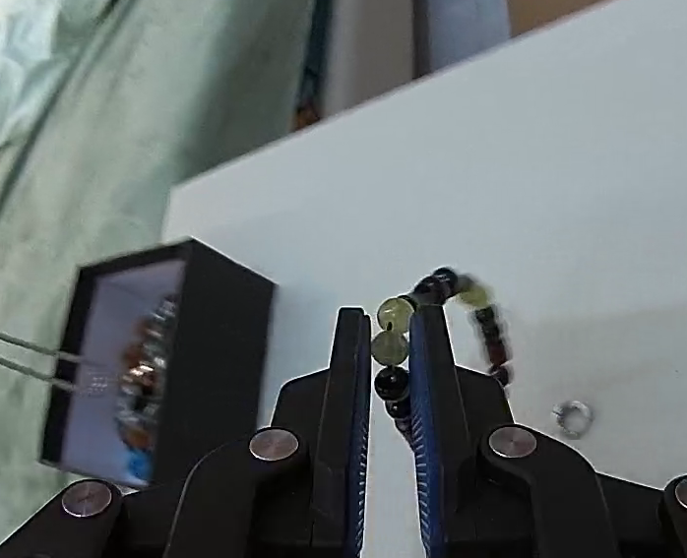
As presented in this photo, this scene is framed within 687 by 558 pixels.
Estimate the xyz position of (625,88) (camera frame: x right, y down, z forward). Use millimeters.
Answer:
(116, -76, 221)

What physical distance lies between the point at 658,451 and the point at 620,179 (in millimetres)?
103

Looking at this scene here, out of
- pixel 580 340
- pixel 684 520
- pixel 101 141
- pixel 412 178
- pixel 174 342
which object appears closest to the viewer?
pixel 684 520

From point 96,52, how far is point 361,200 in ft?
1.66

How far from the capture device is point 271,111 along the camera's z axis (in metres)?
0.52

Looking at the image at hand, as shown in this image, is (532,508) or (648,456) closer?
(532,508)

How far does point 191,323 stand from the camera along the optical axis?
0.26 m

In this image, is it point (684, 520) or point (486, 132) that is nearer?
point (684, 520)

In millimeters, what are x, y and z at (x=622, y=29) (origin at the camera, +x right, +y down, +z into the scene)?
(123, -106, 229)

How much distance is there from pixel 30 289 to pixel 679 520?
544 mm

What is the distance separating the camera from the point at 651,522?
0.07 meters

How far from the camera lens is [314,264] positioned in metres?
0.30

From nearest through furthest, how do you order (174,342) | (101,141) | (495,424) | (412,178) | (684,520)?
(684,520) → (495,424) → (174,342) → (412,178) → (101,141)

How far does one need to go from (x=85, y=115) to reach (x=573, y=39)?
0.51 metres

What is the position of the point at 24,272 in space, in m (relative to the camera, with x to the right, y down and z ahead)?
(-0.306, 0.004, 0.526)

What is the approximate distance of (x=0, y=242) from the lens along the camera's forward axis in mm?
606

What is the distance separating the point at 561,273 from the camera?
217 millimetres

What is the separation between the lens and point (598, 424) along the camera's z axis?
0.621 ft

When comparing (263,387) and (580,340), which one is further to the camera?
(263,387)

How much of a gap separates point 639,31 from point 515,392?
160 millimetres

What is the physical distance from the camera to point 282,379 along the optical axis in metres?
0.28

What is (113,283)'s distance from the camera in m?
0.33

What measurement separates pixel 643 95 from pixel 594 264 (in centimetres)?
7.4
